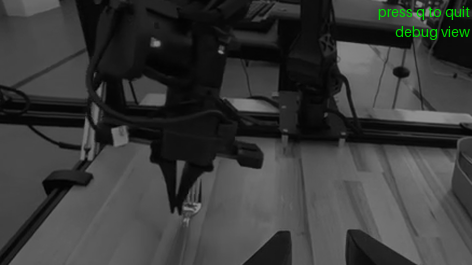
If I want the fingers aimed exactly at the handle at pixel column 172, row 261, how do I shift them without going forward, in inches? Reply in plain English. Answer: Needs 5.6 inches left and 6.5 inches down to point at the handle at pixel column 172, row 261.
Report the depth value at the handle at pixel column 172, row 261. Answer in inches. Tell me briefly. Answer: I'd estimate 15.4 inches.
